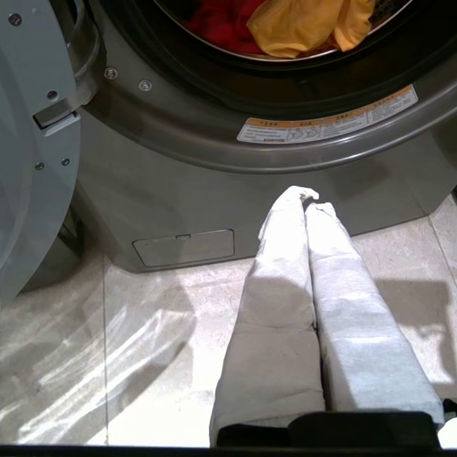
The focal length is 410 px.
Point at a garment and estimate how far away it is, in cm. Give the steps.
Position in the image: (292, 26)
Opposite edges: (249, 29), (369, 29)
Span in pixels = 369 - 249 = 120 px
Physical span ≈ 14.5 cm
Distance = focal length × physical span / span in pixels = 410 × 14.5 / 120 = 49.5 cm
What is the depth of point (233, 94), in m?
0.42
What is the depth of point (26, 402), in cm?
65.5
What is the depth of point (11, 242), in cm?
34.4
